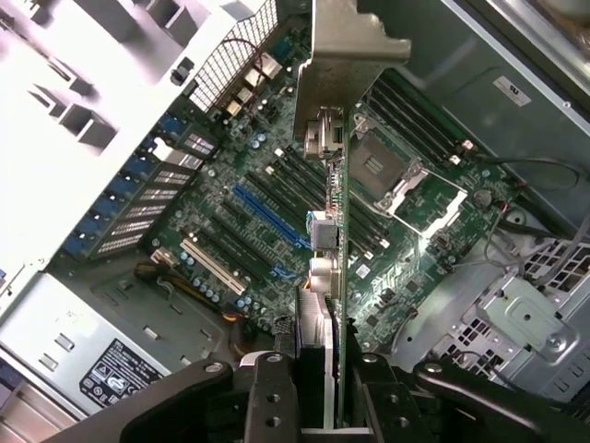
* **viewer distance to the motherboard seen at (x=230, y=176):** 15.7 inches.
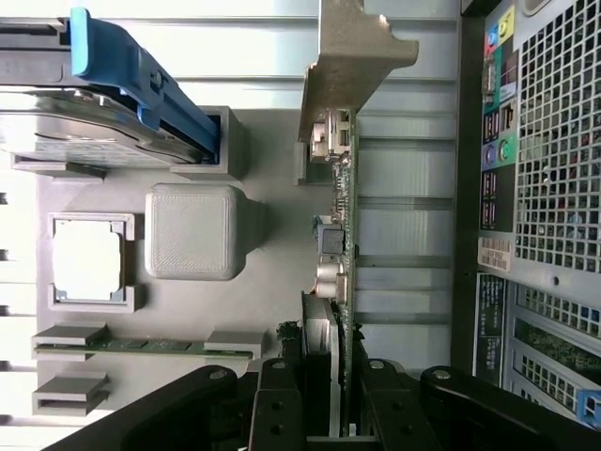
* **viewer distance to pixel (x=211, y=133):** 8.0 inches.
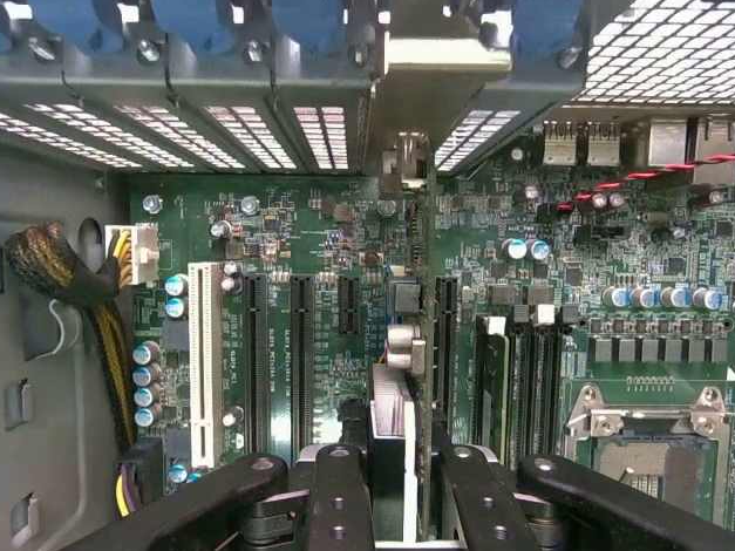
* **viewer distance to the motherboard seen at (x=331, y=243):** 7.9 inches.
